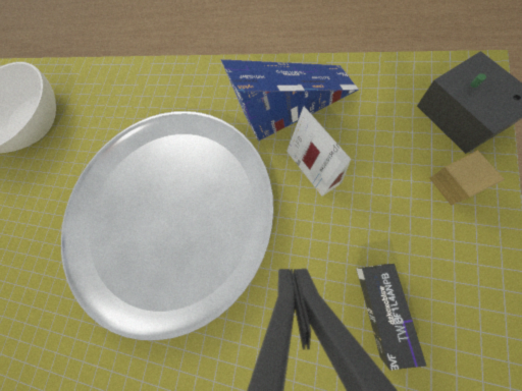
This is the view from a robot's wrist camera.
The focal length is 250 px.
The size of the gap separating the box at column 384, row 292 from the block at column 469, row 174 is 8.1 centimetres.
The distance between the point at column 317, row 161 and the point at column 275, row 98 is 7.1 centimetres.
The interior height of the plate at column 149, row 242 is 1.4 centimetres.
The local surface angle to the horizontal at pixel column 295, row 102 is 90°.
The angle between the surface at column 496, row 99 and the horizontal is 0°.
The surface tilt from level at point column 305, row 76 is 34°.
